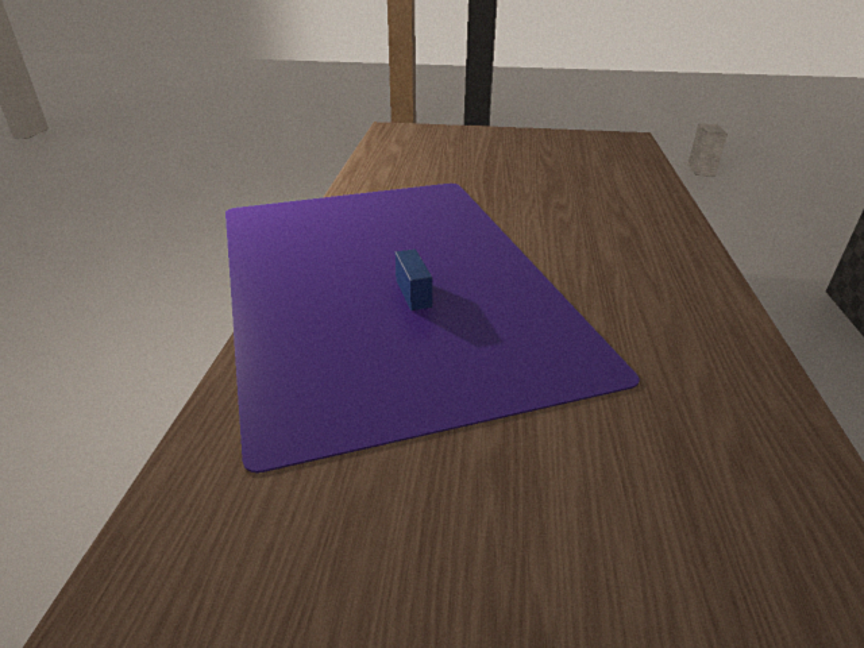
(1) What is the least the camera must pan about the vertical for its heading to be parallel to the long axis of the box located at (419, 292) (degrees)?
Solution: Roughly 17 degrees.
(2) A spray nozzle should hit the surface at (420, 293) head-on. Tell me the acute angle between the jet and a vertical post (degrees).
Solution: Roughly 90 degrees.
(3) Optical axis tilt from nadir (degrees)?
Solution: Roughly 55 degrees.
